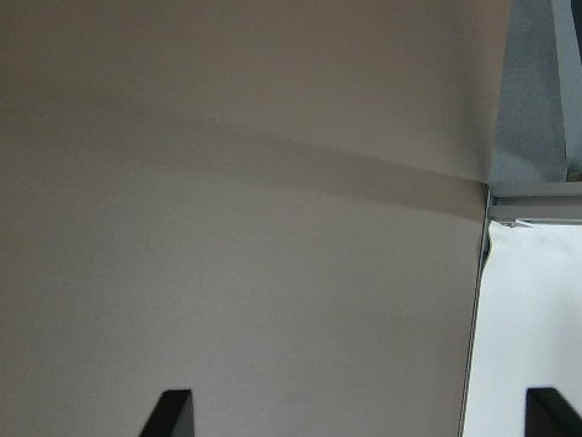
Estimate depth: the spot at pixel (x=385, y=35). Approx. 0.488 m.
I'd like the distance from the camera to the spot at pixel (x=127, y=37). Approx. 0.377 m.
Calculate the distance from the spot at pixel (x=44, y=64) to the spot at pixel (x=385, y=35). Approx. 0.278 m.
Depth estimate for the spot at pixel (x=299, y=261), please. Approx. 0.451 m.
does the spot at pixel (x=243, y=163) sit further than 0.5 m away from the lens Nope.
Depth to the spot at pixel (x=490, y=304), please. Approx. 0.569 m.
